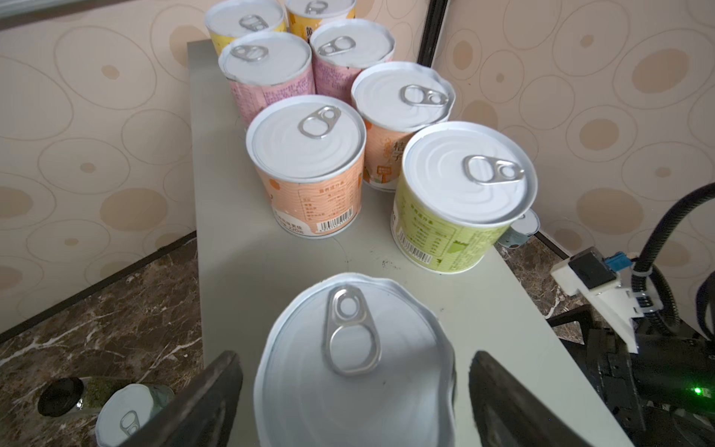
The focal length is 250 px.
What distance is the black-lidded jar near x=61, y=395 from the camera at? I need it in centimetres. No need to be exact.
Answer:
approx. 34 centimetres
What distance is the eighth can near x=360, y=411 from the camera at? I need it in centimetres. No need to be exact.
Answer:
approx. 9 centimetres
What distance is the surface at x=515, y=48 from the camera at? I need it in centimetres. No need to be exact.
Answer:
approx. 53 centimetres
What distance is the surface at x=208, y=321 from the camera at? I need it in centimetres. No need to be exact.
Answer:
approx. 16 centimetres
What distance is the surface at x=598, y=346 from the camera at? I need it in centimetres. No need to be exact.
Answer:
approx. 25 centimetres
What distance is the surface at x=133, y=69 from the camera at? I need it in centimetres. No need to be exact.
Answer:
approx. 37 centimetres
